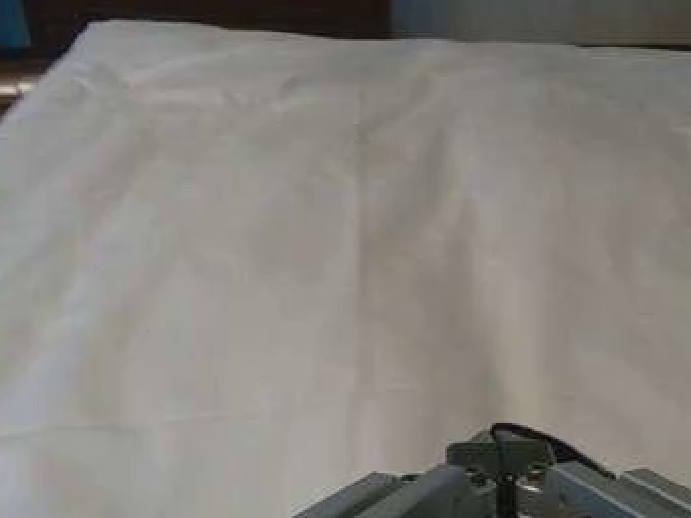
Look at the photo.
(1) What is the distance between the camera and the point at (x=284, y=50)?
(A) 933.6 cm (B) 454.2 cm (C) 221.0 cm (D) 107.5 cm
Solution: (D) 107.5 cm
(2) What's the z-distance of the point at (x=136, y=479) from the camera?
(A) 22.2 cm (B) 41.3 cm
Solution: (B) 41.3 cm
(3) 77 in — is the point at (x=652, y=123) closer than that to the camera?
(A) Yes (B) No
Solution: (A) Yes
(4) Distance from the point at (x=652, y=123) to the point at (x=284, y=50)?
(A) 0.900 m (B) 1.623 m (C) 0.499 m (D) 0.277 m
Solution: (C) 0.499 m
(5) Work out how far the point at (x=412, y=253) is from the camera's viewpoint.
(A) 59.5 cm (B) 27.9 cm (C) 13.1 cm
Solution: (A) 59.5 cm
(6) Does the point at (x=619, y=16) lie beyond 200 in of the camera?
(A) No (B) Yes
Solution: (A) No
